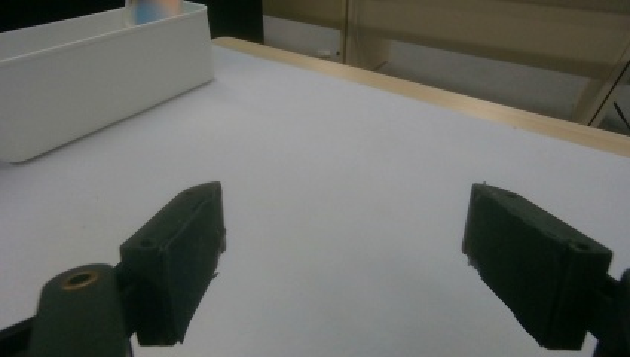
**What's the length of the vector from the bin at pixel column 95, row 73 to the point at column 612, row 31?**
About 1527 millimetres

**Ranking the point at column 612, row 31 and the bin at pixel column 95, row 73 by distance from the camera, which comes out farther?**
The point at column 612, row 31

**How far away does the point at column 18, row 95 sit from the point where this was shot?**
About 285 millimetres

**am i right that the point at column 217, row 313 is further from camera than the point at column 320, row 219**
No

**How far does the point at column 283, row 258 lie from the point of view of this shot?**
About 231 millimetres

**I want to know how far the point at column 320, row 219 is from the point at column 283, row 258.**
About 45 millimetres

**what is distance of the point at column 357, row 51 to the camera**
About 1821 millimetres

